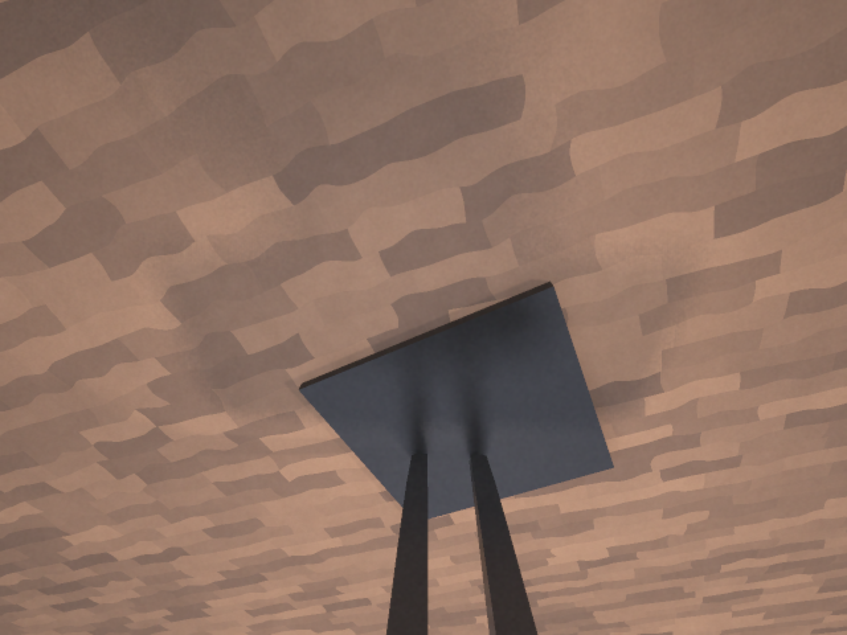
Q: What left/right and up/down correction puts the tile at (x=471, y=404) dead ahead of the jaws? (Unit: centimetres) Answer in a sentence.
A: Pointing the fingers straight at the tile at (x=471, y=404) calls for a shift of 0.8 centimeters to the right and 2.9 centimeters up.
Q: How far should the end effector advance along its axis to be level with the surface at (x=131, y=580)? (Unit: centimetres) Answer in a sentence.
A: Along the tool axis, the surface at (x=131, y=580) sits beyond the tool tip by 0.7 centimeters.
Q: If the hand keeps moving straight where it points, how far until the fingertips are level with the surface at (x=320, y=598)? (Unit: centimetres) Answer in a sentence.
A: The forward distance from the fingertips along the gripper's pointing direction to the surface at (x=320, y=598) is 0.8 centimeters.
